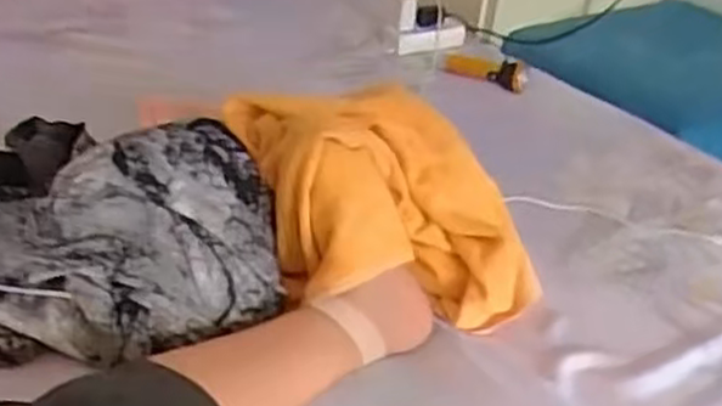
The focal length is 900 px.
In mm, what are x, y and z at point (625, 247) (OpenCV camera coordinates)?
(281, 47, 953)

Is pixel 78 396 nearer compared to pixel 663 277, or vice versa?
pixel 78 396

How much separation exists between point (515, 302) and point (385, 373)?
0.14m

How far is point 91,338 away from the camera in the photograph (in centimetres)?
73.7

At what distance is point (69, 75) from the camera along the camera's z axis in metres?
1.20

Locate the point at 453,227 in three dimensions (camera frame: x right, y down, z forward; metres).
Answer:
(0.087, 0.023, 0.839)

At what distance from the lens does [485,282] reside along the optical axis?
81.7 centimetres

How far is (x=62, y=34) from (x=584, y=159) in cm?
70.9

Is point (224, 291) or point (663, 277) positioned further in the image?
point (663, 277)

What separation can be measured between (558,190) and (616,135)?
0.488ft

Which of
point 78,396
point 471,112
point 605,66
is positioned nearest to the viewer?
point 78,396

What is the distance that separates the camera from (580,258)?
36.46 inches

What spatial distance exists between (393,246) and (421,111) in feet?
0.52

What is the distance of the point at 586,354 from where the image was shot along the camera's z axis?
0.81 m

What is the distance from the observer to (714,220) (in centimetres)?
98.6

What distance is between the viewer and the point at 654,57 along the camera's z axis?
1511 millimetres

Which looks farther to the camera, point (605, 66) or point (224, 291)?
point (605, 66)

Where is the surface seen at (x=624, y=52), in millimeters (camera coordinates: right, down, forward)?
(444, -253, 1513)

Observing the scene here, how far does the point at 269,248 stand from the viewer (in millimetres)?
811

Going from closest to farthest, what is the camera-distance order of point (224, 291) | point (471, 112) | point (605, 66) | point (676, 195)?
point (224, 291) → point (676, 195) → point (471, 112) → point (605, 66)

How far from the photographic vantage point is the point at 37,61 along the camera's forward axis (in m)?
1.22

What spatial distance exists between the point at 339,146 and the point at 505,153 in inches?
18.38

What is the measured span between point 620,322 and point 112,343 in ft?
1.51
